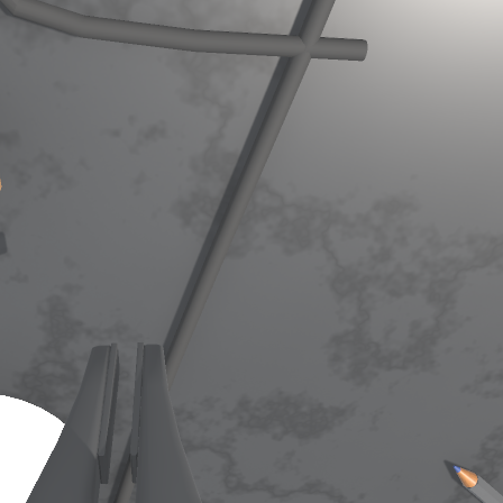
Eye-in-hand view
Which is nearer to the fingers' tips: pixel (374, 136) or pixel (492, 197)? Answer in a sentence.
Of pixel (374, 136) and pixel (492, 197), the fingers are closer to pixel (374, 136).
